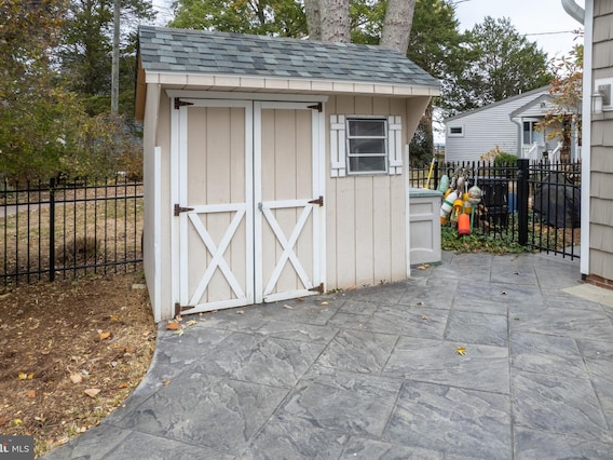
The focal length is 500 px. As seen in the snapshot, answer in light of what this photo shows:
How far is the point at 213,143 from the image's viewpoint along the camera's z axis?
448cm

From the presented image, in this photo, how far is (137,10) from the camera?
22.5 metres

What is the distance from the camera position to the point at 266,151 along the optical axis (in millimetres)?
4713

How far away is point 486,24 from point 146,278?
36594mm

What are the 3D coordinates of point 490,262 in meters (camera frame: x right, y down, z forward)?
(2.34, 0.42, 6.42)

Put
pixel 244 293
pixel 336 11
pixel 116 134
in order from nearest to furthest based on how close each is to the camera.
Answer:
pixel 244 293 < pixel 336 11 < pixel 116 134

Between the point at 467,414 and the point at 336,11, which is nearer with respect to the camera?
the point at 467,414

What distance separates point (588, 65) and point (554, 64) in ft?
18.2

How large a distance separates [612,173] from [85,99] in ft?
57.7

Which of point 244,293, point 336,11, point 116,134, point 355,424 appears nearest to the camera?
point 355,424

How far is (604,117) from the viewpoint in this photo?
16.2 ft

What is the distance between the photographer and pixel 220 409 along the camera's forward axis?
2822 millimetres

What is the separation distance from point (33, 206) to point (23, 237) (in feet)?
17.6

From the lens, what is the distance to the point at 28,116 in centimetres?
567

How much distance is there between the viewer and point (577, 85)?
9076mm

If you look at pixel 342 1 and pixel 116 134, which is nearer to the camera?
pixel 342 1

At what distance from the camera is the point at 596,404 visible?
279cm

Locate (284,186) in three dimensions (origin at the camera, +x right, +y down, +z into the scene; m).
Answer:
(-0.21, -0.42, 4.83)

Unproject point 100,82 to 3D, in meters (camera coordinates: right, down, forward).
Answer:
(-9.28, -6.65, 22.66)

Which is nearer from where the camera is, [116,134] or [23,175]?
[23,175]

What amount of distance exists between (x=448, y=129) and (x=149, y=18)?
15179mm

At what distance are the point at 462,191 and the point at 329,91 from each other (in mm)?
4048

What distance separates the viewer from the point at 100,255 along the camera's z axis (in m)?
7.14
